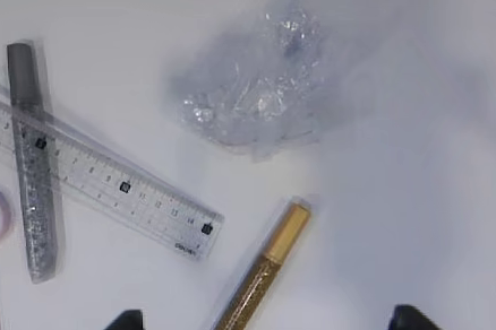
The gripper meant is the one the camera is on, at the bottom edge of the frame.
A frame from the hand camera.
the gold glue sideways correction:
1.0 centimeters left.
